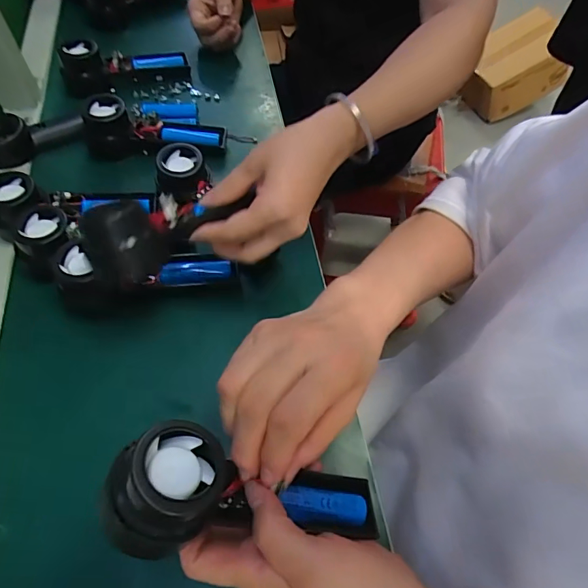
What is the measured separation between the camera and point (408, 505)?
1.216 feet

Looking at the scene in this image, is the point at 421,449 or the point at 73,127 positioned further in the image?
the point at 73,127

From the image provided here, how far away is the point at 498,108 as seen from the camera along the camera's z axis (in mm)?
1680

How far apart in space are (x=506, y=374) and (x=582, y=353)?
4.9cm

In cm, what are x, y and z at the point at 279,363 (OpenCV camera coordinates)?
(-0.8, 3.8, 24.7)

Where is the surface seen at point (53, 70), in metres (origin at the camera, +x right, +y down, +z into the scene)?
(-0.305, -0.283, 0.570)

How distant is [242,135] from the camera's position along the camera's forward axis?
555 millimetres

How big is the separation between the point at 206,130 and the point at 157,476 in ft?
1.384

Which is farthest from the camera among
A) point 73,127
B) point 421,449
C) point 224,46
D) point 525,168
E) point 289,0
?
point 289,0

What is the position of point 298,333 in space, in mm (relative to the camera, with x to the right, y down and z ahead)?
(3, 23, 266)

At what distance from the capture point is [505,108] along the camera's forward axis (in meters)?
1.705

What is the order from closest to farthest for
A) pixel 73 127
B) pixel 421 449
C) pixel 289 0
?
1. pixel 421 449
2. pixel 73 127
3. pixel 289 0

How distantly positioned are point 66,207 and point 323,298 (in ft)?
0.979

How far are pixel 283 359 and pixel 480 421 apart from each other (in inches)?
5.40

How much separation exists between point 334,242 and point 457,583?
1.144m

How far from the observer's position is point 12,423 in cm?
34.2

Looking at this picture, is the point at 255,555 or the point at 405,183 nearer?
the point at 255,555

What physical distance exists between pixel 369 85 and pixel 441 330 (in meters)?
0.229

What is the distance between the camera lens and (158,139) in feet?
1.707

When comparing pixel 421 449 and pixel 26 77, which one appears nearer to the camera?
pixel 421 449

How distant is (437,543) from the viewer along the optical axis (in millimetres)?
326

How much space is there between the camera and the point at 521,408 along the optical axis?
0.839ft

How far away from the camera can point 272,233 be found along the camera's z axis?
0.343 m
